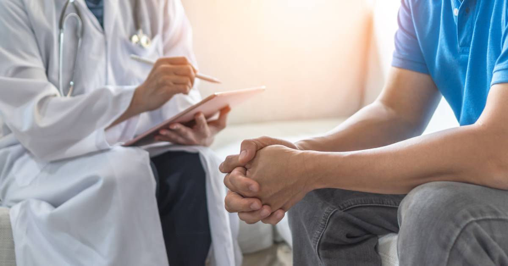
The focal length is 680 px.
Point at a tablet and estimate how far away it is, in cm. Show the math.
Location: (201, 107)
Opposite edges: (123, 145), (263, 86)
Span in pixels = √((263 - 123)² + (145 - 86)²) = 152 px
True span ≈ 22.9 cm
Distance from the camera = focal length × true span / span in pixels = 680 × 22.9 / 152 = 102.4 cm
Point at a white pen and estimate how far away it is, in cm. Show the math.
Location: (153, 62)
Opposite edges: (130, 56), (220, 81)
Span in pixels = √((220 - 130)² + (81 - 56)²) = 93 px
True span ≈ 14.5 cm
Distance from the camera = focal length × true span / span in pixels = 680 × 14.5 / 93 = 106.0 cm
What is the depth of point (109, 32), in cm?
110.0
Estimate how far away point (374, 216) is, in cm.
83.2
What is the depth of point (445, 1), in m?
0.869
